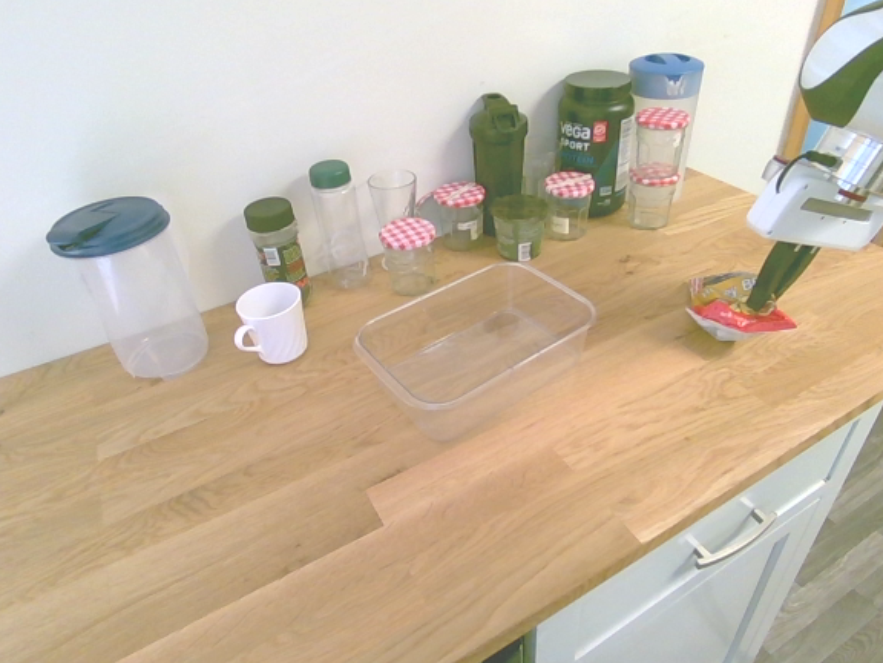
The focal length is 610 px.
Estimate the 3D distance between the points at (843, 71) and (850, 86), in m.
0.01
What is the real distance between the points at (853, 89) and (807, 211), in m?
0.16
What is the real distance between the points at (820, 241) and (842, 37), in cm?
24.7
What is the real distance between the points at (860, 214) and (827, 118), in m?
0.20
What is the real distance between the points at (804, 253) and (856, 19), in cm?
28.0
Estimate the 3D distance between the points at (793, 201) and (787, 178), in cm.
2.5
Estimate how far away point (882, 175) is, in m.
0.63
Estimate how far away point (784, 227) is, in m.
0.66
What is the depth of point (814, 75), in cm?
54.5
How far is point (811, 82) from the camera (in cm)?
54.9
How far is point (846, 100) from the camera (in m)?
0.53
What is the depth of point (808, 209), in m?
0.65
